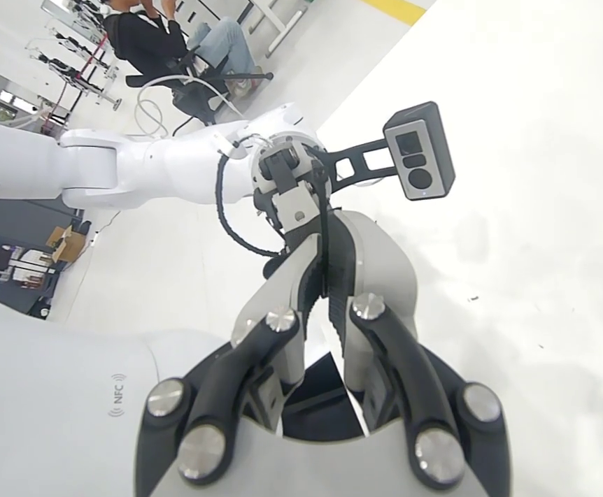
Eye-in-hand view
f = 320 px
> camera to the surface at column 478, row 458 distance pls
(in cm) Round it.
6
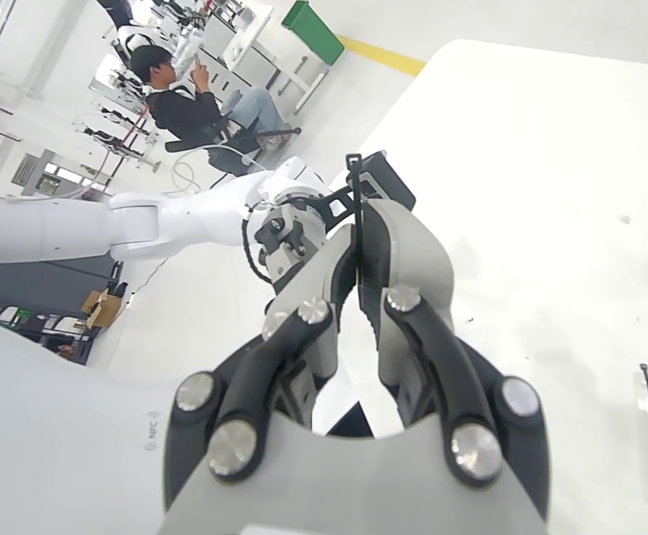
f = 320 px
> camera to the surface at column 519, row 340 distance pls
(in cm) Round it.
37
